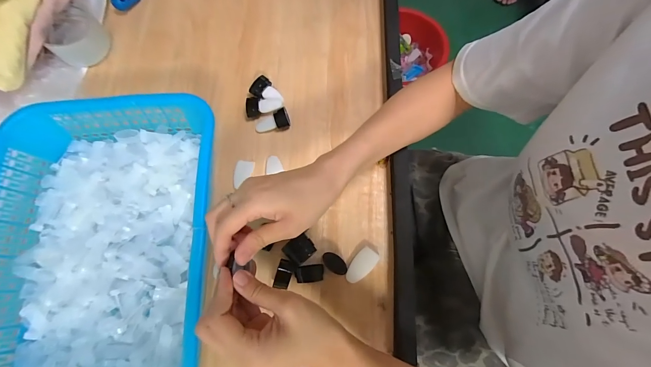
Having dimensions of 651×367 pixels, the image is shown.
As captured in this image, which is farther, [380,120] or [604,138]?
[380,120]

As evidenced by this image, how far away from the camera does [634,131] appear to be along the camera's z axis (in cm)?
20.9

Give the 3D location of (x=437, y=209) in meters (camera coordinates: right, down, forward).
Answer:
(0.170, 0.039, 0.462)

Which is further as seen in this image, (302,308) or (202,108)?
(202,108)

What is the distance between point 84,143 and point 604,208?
1.864ft

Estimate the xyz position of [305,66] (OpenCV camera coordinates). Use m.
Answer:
(-0.031, -0.182, 0.478)

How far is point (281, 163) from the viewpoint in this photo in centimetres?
41.8

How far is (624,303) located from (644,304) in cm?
1.3

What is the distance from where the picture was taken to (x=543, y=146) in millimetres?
271

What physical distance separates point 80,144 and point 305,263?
0.34 meters

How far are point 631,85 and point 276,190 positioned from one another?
267mm

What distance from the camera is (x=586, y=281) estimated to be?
0.814ft

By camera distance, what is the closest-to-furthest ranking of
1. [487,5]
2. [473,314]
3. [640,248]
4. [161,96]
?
1. [640,248]
2. [161,96]
3. [473,314]
4. [487,5]

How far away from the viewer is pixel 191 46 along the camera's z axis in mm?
491

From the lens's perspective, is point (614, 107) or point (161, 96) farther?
point (161, 96)

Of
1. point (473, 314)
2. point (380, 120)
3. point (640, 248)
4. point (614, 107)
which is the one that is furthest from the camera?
point (473, 314)

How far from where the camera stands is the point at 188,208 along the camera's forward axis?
386 millimetres

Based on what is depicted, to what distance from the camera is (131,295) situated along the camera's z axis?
0.36 m

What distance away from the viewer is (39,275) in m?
0.36

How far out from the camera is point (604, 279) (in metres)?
0.23

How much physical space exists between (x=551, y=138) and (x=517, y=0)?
1447 mm

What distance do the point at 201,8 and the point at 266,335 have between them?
1.730 feet

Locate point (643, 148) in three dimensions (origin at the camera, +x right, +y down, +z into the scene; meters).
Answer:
(0.212, -0.023, 0.204)
